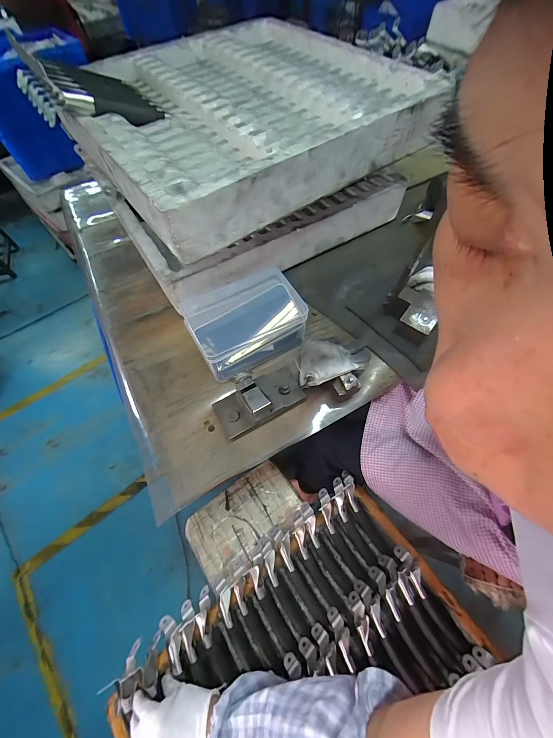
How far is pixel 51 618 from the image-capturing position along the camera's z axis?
0.941 metres

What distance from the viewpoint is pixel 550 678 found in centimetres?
15.3

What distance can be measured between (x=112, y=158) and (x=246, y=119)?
0.210 meters

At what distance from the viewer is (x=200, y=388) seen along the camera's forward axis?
473mm

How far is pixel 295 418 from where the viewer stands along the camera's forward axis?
448 millimetres

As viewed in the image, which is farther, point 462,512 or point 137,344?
point 137,344

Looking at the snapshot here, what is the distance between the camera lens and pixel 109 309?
55.9cm

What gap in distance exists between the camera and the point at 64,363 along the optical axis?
5.088 feet

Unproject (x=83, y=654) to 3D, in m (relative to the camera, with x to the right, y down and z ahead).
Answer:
(-0.590, 0.871, 0.890)

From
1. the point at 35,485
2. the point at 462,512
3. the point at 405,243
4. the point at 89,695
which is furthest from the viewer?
the point at 35,485

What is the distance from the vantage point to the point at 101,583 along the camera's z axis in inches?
38.47

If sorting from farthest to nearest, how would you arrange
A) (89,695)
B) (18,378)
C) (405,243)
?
(18,378) > (89,695) > (405,243)

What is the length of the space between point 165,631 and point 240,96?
0.974 meters

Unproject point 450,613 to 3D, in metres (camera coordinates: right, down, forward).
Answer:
(0.305, 0.428, 0.510)

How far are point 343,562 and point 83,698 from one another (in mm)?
951

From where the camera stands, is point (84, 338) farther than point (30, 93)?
Yes

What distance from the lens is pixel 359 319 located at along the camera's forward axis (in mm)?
540

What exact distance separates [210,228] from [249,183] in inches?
2.96

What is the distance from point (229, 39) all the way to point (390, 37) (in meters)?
0.873

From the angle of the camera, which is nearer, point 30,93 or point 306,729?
point 306,729

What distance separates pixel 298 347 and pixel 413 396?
234 millimetres

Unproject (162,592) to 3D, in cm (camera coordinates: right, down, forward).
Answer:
(-37.3, 73.1, 95.6)

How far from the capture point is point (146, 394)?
46.3 centimetres
